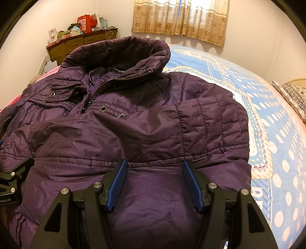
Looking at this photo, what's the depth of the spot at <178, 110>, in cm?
11.7 cm
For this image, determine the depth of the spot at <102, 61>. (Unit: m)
0.229 m
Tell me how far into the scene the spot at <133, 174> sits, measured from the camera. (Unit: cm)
10.9 cm
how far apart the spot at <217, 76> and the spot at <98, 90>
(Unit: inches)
14.6 in
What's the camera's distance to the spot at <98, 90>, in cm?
16.7 cm
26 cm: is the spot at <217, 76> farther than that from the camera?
yes
